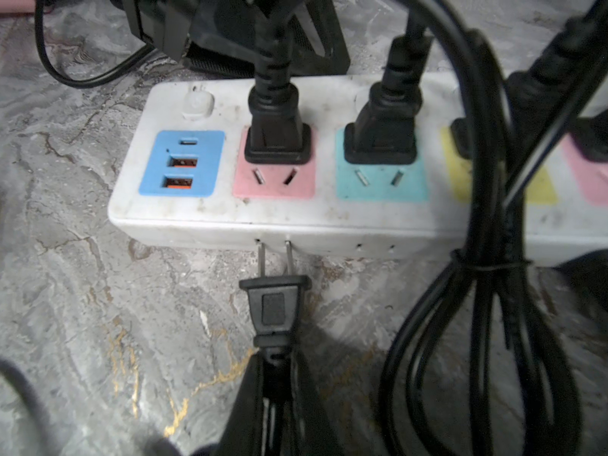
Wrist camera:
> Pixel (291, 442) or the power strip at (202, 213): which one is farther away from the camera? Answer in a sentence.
Of pixel (291, 442) and the power strip at (202, 213), the more distant from the viewpoint is the power strip at (202, 213).
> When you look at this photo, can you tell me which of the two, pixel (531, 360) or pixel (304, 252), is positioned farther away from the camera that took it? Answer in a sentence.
Of pixel (531, 360) and pixel (304, 252), the one farther from the camera is pixel (304, 252).
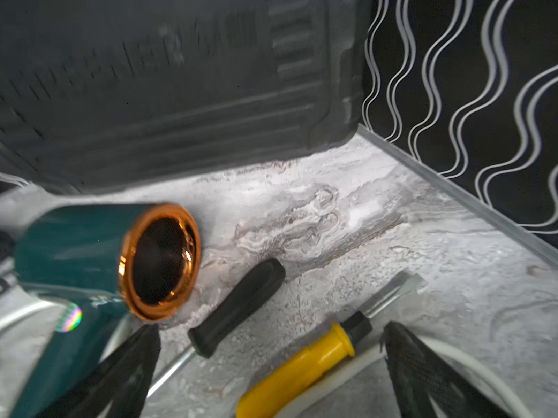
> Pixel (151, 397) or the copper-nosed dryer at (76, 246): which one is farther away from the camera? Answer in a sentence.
Of pixel (151, 397) and the copper-nosed dryer at (76, 246), the more distant from the viewpoint is the copper-nosed dryer at (76, 246).
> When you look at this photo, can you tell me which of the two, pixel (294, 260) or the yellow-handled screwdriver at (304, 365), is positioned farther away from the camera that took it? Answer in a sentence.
Of pixel (294, 260) and the yellow-handled screwdriver at (304, 365), the one farther from the camera is pixel (294, 260).
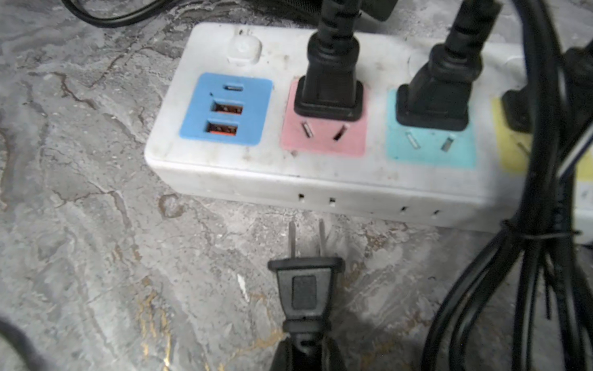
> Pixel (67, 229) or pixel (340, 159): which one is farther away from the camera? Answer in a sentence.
Of pixel (67, 229) and pixel (340, 159), the more distant from the viewpoint is pixel (67, 229).
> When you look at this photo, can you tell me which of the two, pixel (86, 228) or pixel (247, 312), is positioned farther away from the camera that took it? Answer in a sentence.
Of pixel (86, 228) and pixel (247, 312), the one farther from the camera is pixel (86, 228).
